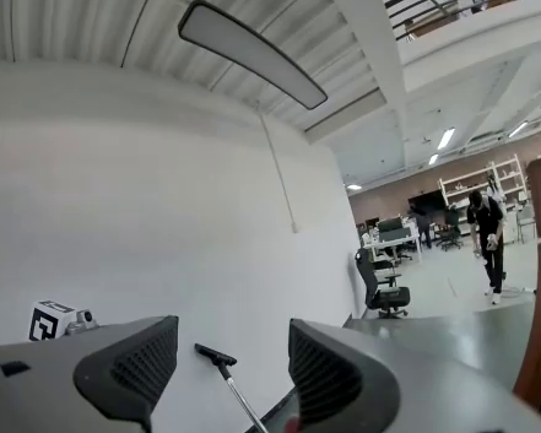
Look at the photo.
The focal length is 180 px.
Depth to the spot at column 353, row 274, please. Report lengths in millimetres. About 2588 mm
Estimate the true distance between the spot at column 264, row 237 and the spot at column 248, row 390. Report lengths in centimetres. About 102.4 cm
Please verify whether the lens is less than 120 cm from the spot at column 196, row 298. Yep
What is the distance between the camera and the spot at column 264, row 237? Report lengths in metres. About 1.331 m
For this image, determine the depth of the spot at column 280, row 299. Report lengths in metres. About 1.278 m
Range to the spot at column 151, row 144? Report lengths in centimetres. About 86.5 cm
